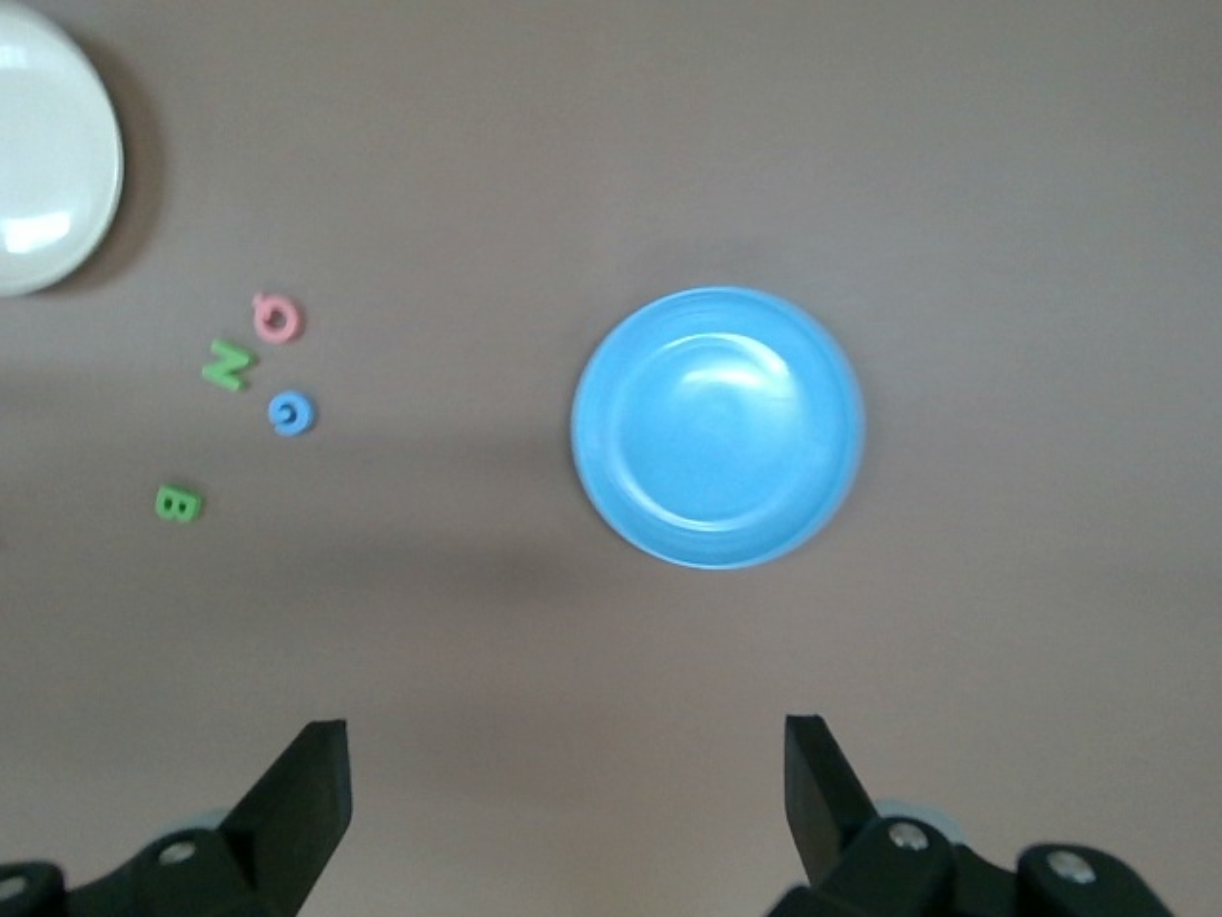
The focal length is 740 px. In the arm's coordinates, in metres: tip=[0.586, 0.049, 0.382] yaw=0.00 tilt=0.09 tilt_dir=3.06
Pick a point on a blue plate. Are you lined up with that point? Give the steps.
Blue plate: pixel (718, 421)
Where the gripper would land: (644, 487)
Error right in the picture ≈ 0.054 m
Error up in the picture ≈ 0.047 m
Picture right, in the arm's axes = (cos(yaw), sin(yaw)) = (cos(0.00), sin(0.00)) = (1.000, 0.000)
Picture up, in the arm's axes = (-sin(yaw), cos(yaw)) = (0.000, 1.000)
Move = error right × picture right + error up × picture up = 0.054 × (1.000, 0.000) + 0.047 × (0.000, 1.000) = (0.054, 0.047) m
Target = tip + move = (0.586, 0.049) + (0.054, 0.047) = (0.640, 0.096) m
Distance to move = √(0.054² + 0.047²) = 0.072 m
Lined up (within 0.02 m)? 0.072 ≥ 0.02, so no
